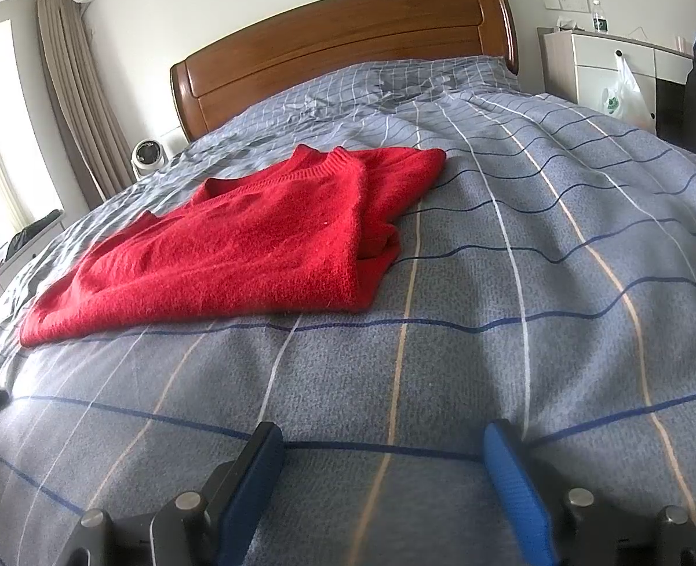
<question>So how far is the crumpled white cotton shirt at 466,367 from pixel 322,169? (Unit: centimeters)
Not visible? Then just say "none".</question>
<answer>none</answer>
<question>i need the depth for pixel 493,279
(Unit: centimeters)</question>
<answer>14.2 centimetres.</answer>
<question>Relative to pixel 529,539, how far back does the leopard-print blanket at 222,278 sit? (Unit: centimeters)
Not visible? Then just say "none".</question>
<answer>none</answer>
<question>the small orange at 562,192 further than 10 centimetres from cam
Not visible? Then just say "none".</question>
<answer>none</answer>
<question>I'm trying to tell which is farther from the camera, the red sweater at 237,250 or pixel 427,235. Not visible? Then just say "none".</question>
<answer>The red sweater at 237,250.</answer>
